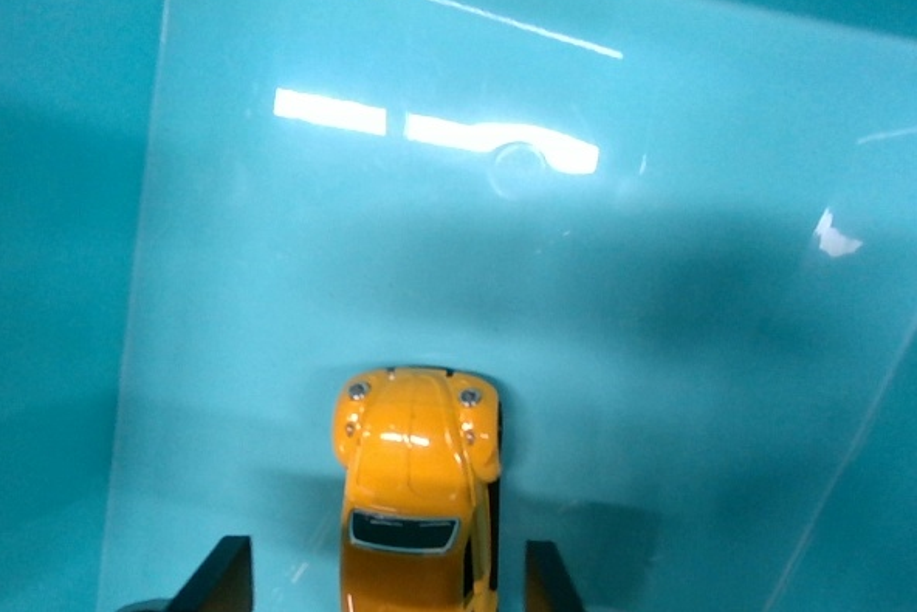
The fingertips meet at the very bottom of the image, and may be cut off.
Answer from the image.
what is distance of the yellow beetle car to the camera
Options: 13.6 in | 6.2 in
6.2 in
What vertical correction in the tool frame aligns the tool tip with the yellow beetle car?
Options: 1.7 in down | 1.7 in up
1.7 in up
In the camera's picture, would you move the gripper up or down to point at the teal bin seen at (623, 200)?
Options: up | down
up
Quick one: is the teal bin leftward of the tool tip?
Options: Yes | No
No
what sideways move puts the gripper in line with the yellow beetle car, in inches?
0.3 in to the right
